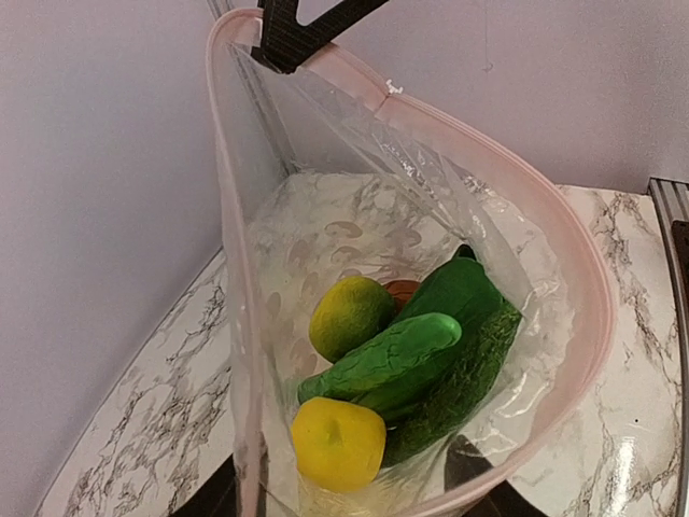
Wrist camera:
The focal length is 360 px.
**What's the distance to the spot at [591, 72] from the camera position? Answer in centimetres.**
Roughly 39.3 centimetres from the viewpoint.

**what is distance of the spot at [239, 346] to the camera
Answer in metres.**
Roughly 0.457 metres from the viewpoint.

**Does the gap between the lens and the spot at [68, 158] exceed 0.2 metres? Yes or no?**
yes

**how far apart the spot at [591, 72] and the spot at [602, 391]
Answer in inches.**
Close to 16.8 inches.

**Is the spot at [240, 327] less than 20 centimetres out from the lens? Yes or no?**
no

